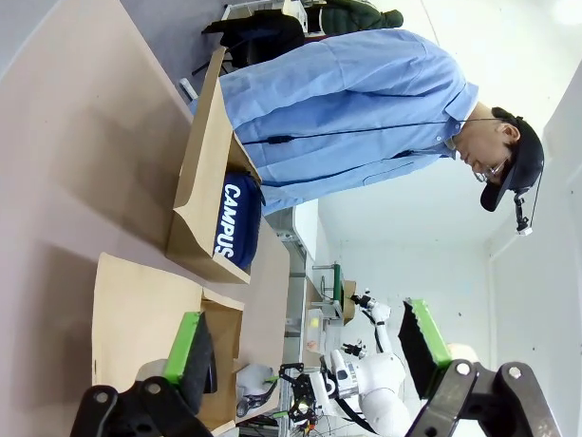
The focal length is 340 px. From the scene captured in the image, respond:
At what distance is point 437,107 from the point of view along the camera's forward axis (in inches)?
28.05

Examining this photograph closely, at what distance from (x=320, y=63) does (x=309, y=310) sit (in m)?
1.74

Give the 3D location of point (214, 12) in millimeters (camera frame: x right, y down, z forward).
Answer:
(-604, -1631, 2348)

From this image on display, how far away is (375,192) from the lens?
324.0 centimetres

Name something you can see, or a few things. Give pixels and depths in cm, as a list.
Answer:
- navy pouch (234,222): 67.3 cm

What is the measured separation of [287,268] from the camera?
129.5 cm

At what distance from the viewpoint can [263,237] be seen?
3.364 feet

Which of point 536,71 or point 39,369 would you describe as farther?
point 536,71

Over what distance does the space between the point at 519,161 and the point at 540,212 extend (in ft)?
8.01

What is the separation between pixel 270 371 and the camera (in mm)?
858

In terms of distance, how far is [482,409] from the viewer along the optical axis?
85 millimetres

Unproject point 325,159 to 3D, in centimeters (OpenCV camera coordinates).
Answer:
(8.3, -14.5, 83.0)

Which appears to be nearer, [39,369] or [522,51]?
[39,369]

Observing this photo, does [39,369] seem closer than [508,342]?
Yes

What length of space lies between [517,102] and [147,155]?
10.308ft

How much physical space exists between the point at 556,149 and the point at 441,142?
7.942 ft

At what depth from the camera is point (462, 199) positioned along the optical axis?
3105 millimetres

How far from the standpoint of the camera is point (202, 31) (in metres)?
2.19
